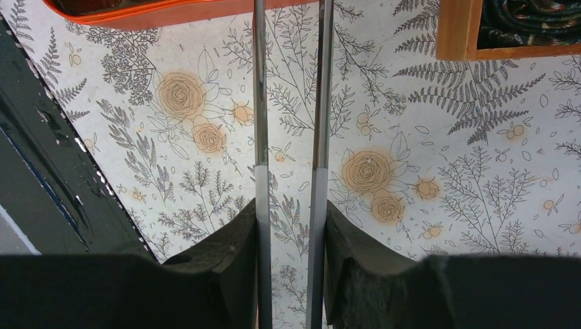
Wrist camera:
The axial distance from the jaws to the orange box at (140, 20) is 11.7 centimeters.
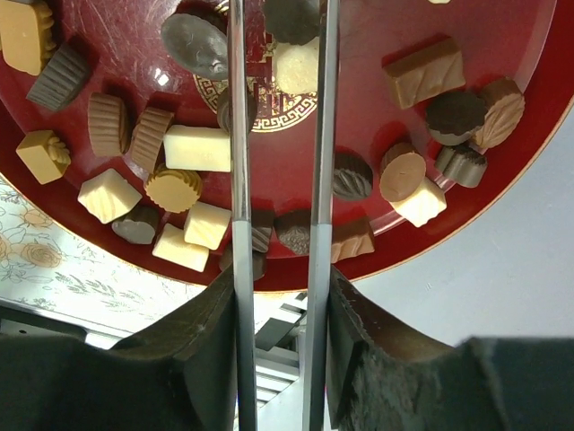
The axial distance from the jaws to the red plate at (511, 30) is 10.4 centimeters.
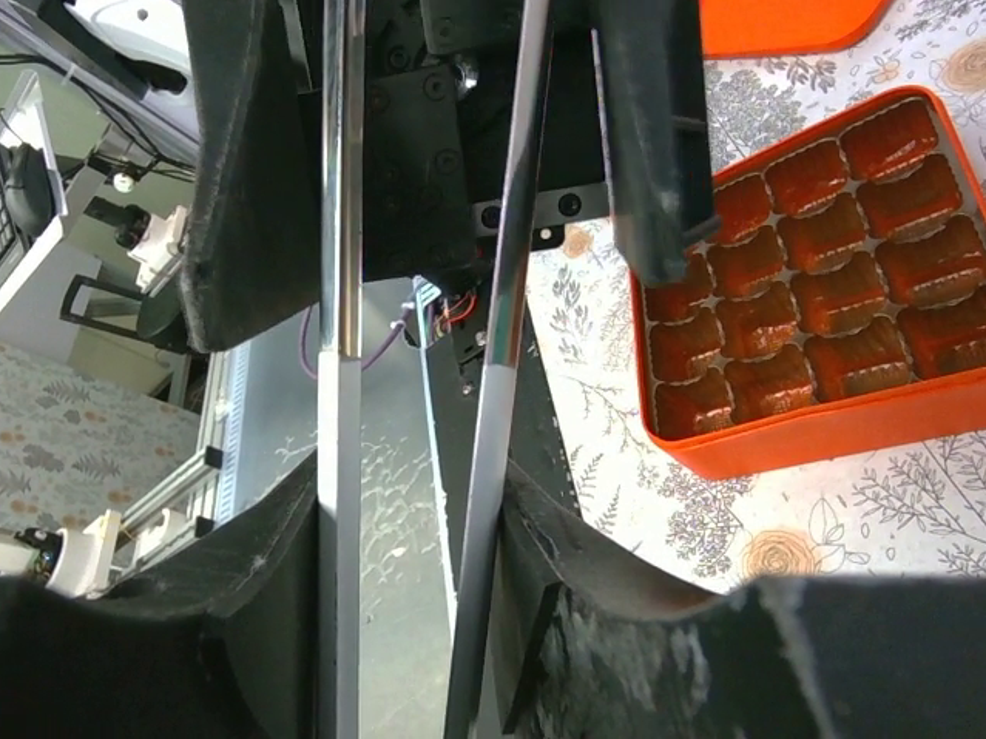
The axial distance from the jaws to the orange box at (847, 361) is 15.0 centimeters.
